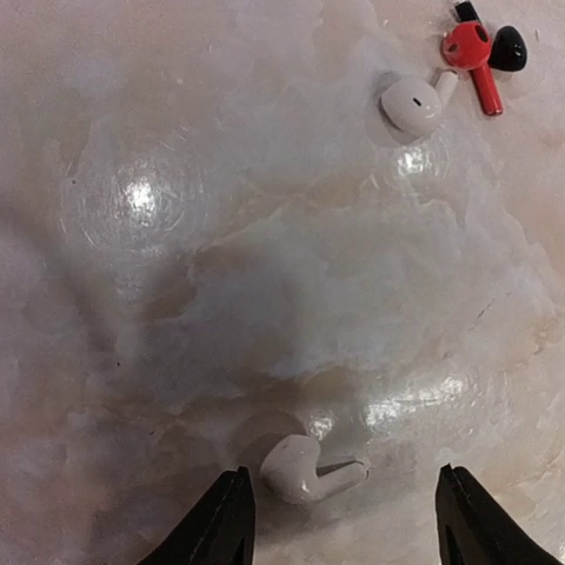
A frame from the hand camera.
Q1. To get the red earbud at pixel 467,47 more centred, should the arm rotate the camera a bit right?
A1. yes

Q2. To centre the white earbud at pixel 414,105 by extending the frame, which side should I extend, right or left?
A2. right

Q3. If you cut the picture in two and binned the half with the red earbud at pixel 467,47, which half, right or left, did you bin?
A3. right

